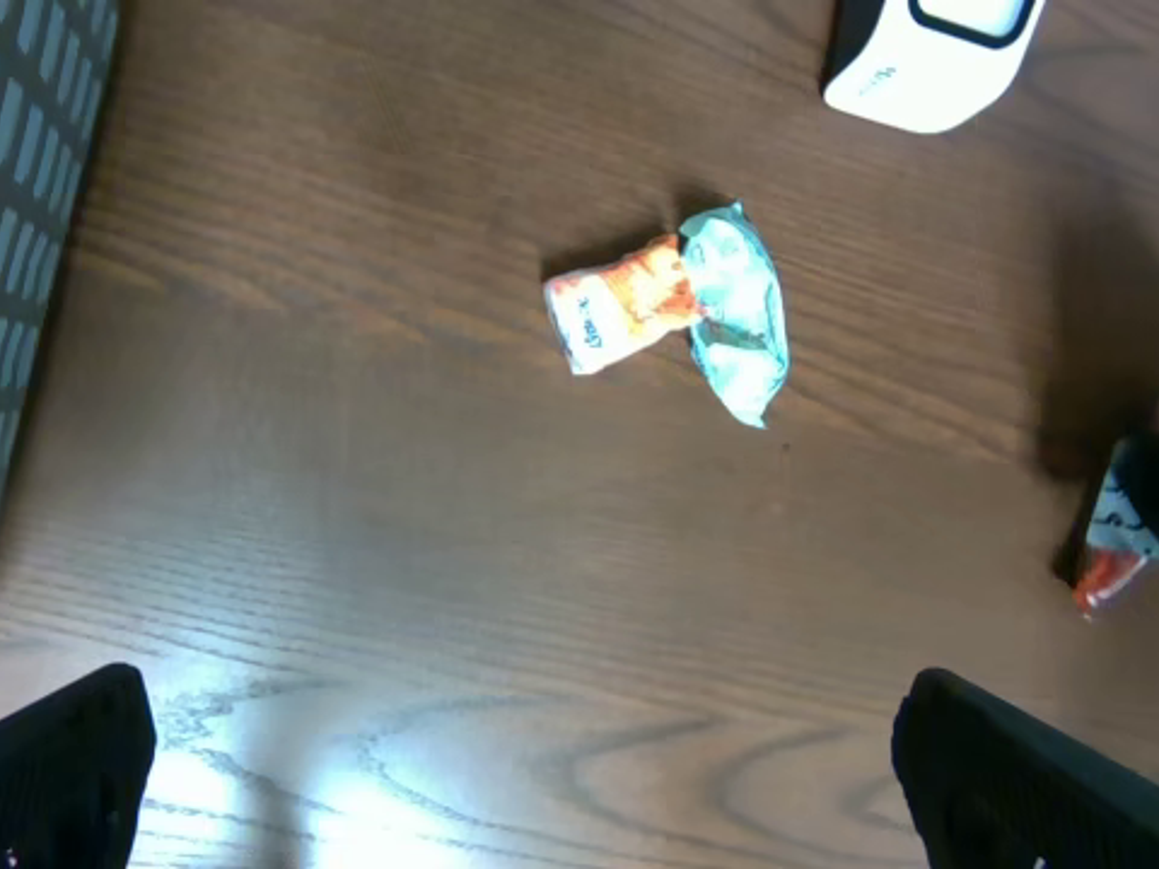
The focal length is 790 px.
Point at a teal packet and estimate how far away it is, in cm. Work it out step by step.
Pixel: (740, 329)
Edges: (720, 208), (751, 425)
Apparent size = √((751 − 720)² + (425 − 208)²) = 219 px
Actual size ≈ 11.8 cm
Distance from the camera = focal length × actual size ÷ apparent size = 790 × 11.8 ÷ 219 = 42.6 cm
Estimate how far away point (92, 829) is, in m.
0.087
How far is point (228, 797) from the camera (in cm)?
39.8
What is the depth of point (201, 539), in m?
0.393
